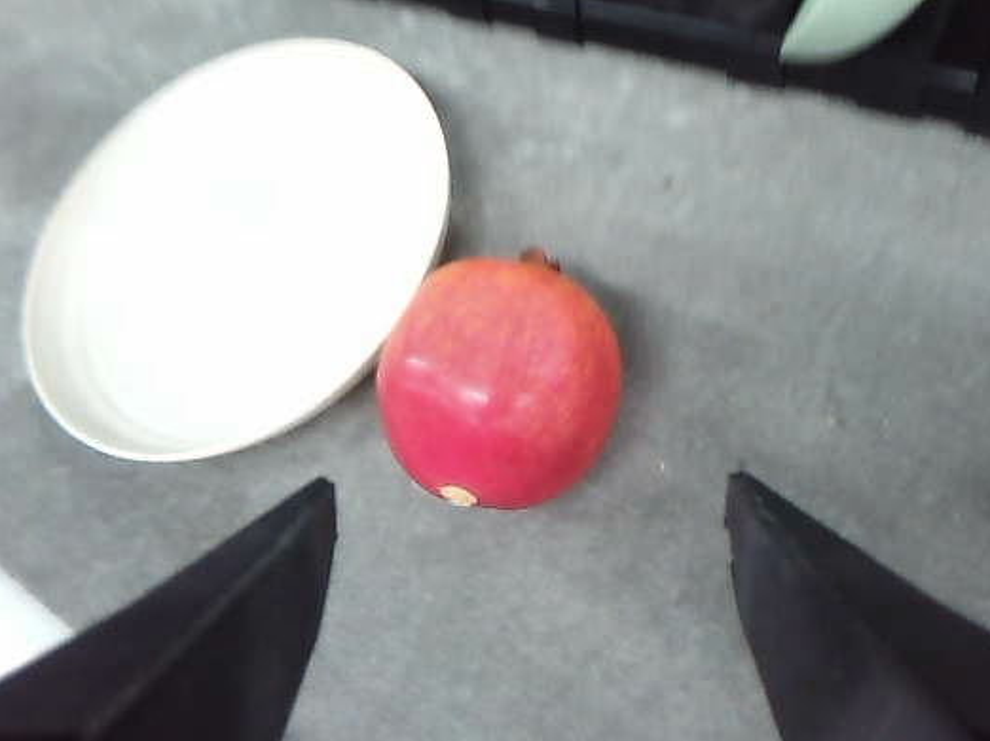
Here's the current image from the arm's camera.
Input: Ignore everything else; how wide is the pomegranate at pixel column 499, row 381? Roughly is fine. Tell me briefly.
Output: roughly 7 centimeters
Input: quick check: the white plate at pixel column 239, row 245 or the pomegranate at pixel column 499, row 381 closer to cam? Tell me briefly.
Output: Should be the pomegranate.
